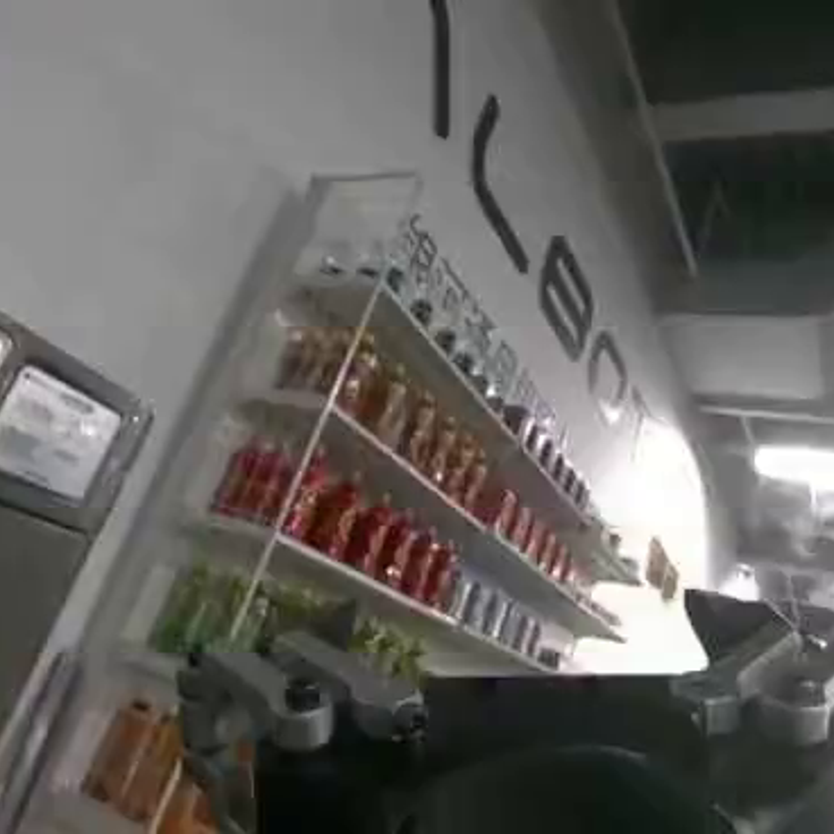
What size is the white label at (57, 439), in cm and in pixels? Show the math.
Actual size ≈ 9.7 cm
Edges: (1, 411), (102, 462)
Apparent size = √((102 - 1)² + (462 - 411)²) = 113 px
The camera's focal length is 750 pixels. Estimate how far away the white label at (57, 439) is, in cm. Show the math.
Distance from the camera = focal length × actual size / apparent size = 750 × 9.7 / 113 = 64.4 cm
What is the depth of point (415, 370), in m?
2.083
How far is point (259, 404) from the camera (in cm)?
177.1
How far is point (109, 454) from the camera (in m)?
0.691
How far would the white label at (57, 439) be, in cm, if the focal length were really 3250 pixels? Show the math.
Distance from the camera = focal length × actual size / apparent size = 3250 × 9.7 / 113 = 279.0 cm
